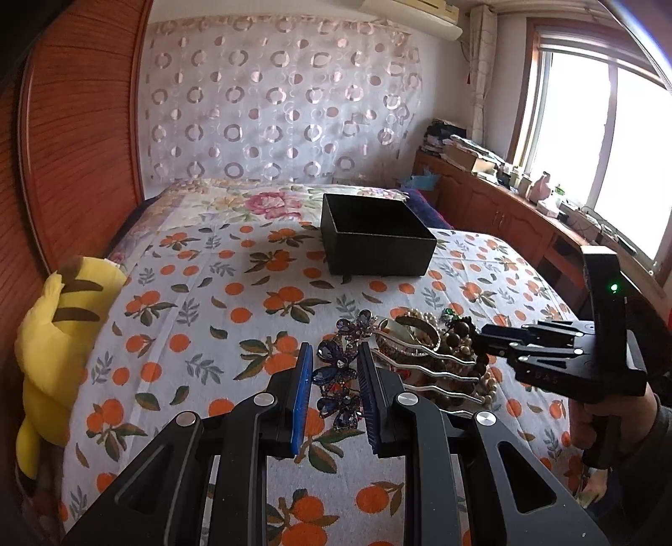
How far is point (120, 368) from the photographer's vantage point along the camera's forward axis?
0.162 meters

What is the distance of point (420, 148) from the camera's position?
6.799ft

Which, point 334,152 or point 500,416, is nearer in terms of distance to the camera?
point 500,416

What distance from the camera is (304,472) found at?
0.450 feet

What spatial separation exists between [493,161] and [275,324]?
1.993 m

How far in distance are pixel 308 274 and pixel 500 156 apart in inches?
85.62

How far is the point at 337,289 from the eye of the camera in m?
0.288

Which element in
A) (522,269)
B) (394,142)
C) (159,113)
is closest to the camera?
(522,269)

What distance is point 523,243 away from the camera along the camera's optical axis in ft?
3.922

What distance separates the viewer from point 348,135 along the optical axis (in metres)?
1.890

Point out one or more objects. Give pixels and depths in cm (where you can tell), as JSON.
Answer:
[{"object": "orange-print bedspread", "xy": [202, 303], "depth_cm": 24.2}, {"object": "blue-jewelled hair comb", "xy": [340, 380]}]

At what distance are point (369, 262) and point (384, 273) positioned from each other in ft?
0.088

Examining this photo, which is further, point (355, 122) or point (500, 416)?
point (355, 122)

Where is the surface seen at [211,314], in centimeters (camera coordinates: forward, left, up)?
(23.3, 12.2, -2.8)

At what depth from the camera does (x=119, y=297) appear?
22.5 cm

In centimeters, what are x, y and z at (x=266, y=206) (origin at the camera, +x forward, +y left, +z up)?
(110.3, 31.5, 35.7)

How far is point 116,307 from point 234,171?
1996mm

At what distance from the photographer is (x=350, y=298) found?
0.917 ft
